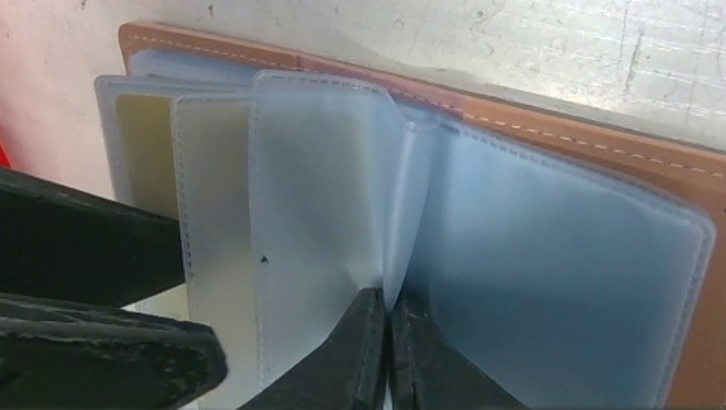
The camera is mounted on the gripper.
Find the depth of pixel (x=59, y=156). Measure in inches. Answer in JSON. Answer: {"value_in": 9.2}
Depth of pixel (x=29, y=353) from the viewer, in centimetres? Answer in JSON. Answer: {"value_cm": 10.4}
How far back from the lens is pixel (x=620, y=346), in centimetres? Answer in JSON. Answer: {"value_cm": 11.3}
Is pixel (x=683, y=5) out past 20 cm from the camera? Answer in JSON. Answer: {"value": false}
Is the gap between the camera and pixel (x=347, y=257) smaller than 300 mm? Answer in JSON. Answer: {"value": true}
